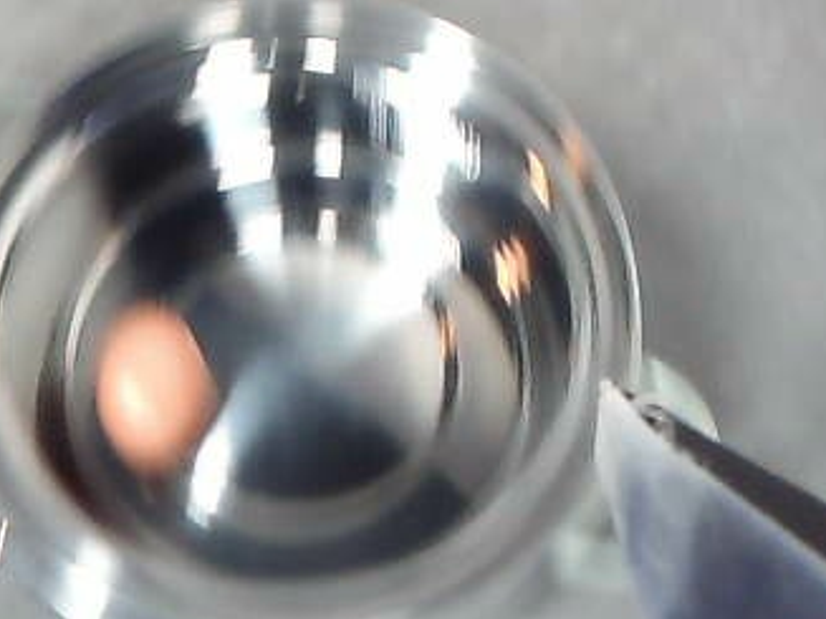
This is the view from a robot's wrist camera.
<question>Ignore everything else; how wide is the egg near (155, 382)?
(A) 0.017 m
(B) 0.029 m
(C) 0.051 m
(D) 0.089 m</question>
<answer>(C) 0.051 m</answer>
<question>Please report the distance between the lens and the egg near (155, 382).
(A) 0.254 m
(B) 0.440 m
(C) 0.147 m</question>
<answer>(B) 0.440 m</answer>
